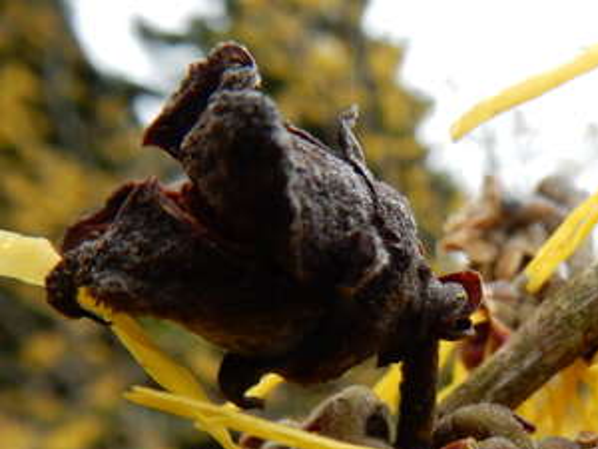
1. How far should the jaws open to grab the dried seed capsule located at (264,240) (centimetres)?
1.0 cm
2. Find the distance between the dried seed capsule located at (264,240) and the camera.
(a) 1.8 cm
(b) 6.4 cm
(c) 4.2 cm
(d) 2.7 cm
c
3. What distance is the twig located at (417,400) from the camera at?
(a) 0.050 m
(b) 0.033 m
a
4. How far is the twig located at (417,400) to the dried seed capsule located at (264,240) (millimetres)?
10 mm
